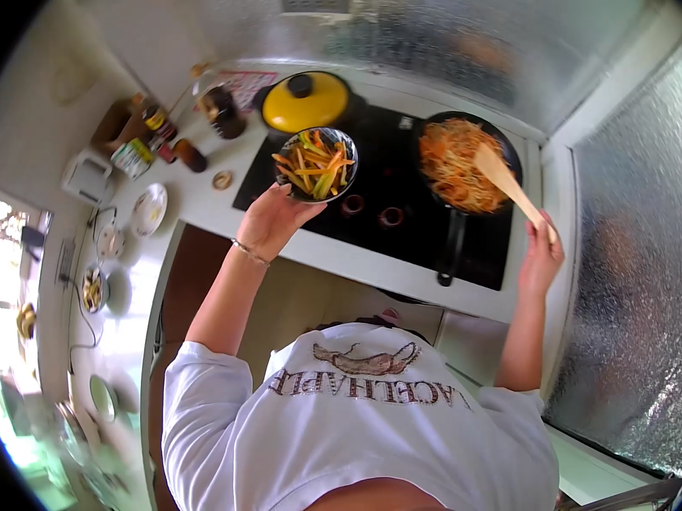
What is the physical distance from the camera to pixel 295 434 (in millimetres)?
185

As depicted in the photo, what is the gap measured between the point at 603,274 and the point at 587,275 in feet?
0.15

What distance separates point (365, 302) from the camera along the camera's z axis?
1.33 m

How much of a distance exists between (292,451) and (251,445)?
3.4 cm

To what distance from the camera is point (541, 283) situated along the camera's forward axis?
302 mm

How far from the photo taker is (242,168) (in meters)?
0.66

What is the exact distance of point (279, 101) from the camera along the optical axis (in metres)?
0.47

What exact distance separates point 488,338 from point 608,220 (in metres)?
0.54

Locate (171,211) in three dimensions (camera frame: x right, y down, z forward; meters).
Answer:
(-0.510, -0.130, 0.658)

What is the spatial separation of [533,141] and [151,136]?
1.20 meters

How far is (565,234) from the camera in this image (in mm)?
447

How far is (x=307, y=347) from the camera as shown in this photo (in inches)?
13.50

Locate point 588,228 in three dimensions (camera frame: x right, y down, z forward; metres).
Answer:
(0.540, -0.061, 0.381)

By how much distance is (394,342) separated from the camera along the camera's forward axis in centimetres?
39.3

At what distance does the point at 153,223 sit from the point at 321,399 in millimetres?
731

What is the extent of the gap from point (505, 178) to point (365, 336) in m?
0.35

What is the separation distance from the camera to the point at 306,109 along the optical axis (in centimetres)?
46.4

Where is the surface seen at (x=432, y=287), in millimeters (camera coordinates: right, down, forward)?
(210, 74, 576)
